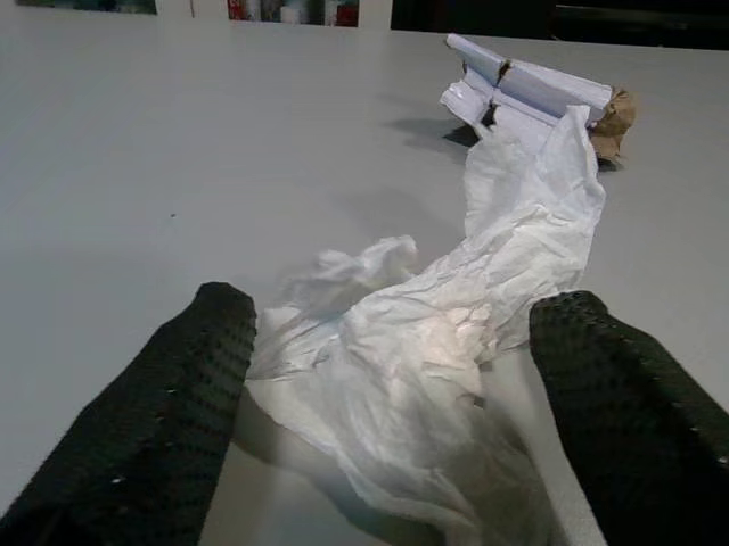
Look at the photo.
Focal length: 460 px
1. Pixel (557, 105) farther than pixel (140, 216) by?
6.6 cm, approximately.
2. Pixel (327, 357) farther than pixel (153, 353) by?
2.3 cm, approximately.
3. Pixel (383, 453) farther than pixel (129, 453) by?
2.2 cm, approximately.
